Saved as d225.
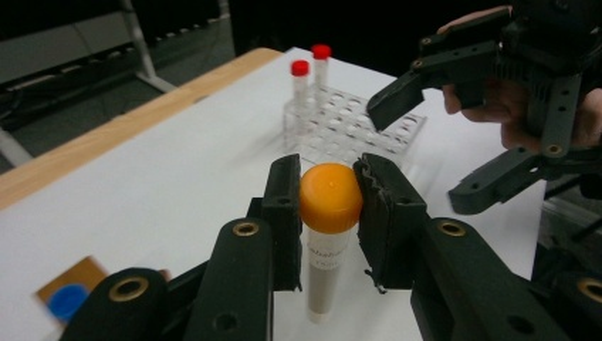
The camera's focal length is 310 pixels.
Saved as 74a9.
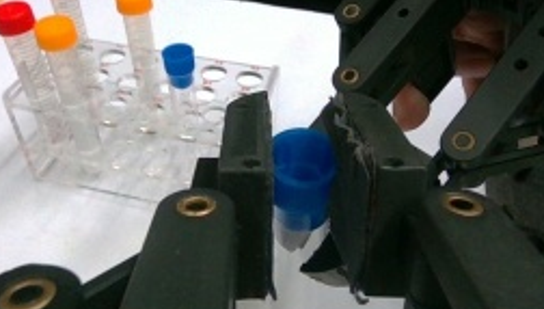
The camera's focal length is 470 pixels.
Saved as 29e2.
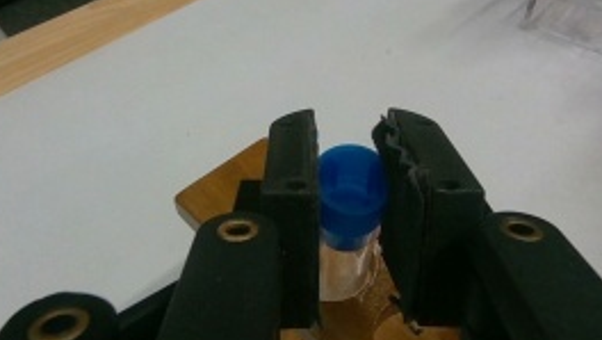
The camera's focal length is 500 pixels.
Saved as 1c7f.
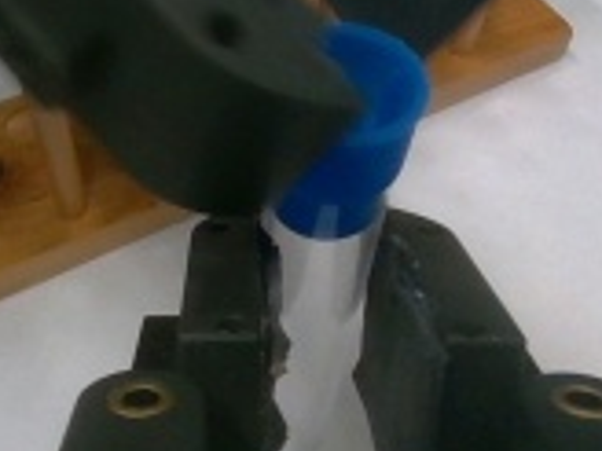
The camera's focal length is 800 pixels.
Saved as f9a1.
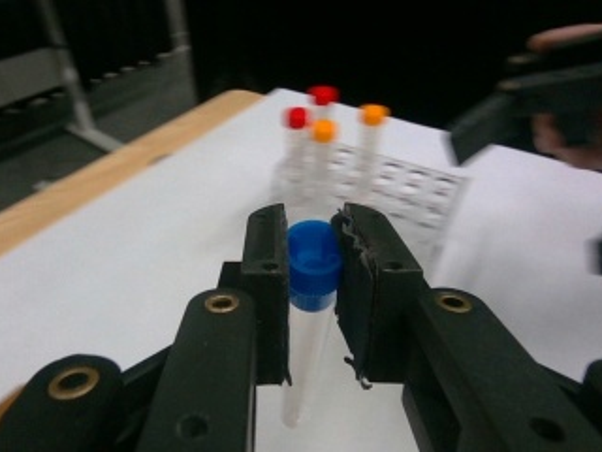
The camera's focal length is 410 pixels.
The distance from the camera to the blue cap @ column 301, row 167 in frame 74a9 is 10.1 cm.
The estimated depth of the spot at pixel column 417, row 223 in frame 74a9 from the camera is 7.1 cm.
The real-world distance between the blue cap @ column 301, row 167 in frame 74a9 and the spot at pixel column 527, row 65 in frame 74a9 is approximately 6.0 cm.
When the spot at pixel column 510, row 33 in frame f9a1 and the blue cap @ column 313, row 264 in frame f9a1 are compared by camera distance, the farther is the spot at pixel column 510, row 33 in frame f9a1.
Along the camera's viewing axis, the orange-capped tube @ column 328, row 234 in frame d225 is 9.0 cm out.
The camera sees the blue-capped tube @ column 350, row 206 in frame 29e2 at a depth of 8.7 cm.
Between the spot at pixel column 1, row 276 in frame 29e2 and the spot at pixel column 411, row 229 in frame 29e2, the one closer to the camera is the spot at pixel column 411, row 229 in frame 29e2.
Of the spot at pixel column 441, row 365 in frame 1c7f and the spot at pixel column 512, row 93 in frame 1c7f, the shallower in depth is the spot at pixel column 441, row 365 in frame 1c7f.
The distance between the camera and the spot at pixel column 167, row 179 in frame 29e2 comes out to 25.9 cm.
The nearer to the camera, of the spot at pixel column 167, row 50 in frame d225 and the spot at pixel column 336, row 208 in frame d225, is the spot at pixel column 336, row 208 in frame d225.
